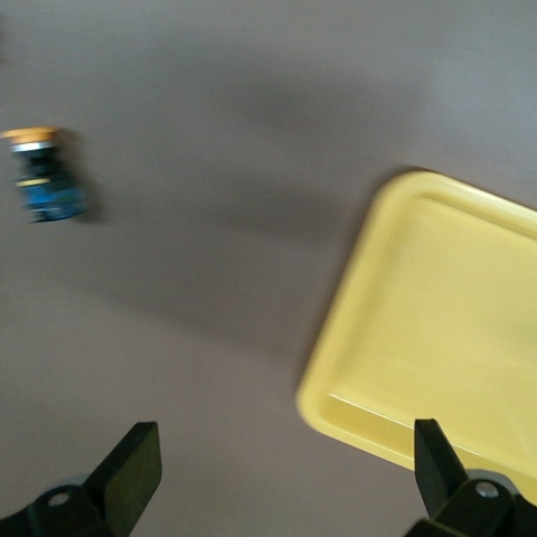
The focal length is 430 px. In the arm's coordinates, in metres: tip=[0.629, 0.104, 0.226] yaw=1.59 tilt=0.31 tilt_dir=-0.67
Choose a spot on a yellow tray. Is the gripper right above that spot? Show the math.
Yellow tray: pixel (476, 308)
Spot straight below the gripper: (353, 248)
Offset right in the picture ≈ 0.107 m
Offset up in the picture ≈ -0.049 m
Picture right, in the arm's axes = (cos(yaw), sin(yaw)) = (cos(1.59), sin(1.59)) = (-0.019, 1.000)
Picture up, in the arm's axes = (-sin(yaw), cos(yaw)) = (-1.000, -0.019)
Move = offset right * picture right + offset up * picture up = 0.107 * (-0.019, 1.000) + (-0.049) * (-1.000, -0.019) = (0.047, 0.108) m
Target = tip + move = (0.629, 0.104) + (0.047, 0.108) = (0.676, 0.212) m
Length of the move = sqrt(0.047^2 + 0.108^2) = 0.118 m
Lined up (within 0.02 m)? 0.118 >= 0.02, so no
